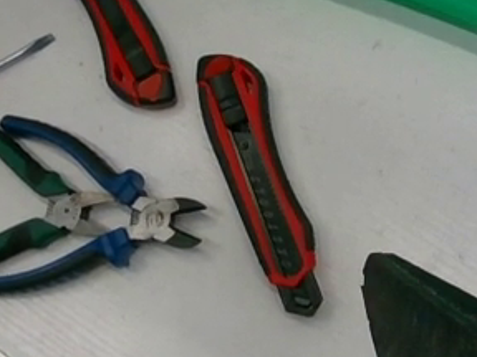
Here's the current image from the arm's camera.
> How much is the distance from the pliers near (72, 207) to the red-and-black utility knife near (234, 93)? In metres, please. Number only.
0.113
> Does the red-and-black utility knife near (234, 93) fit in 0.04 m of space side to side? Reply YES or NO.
YES
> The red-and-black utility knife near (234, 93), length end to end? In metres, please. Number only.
0.153
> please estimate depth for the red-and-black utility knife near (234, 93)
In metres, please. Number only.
0.365
